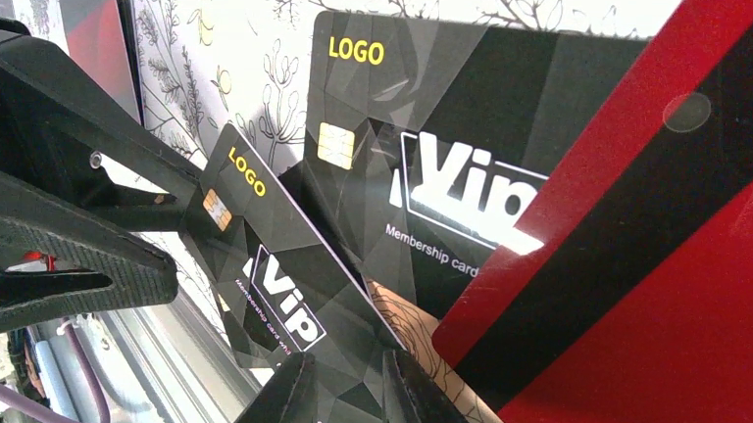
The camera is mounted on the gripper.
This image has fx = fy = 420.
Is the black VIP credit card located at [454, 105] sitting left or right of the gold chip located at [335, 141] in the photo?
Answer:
Right.
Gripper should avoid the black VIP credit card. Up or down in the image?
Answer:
Down.
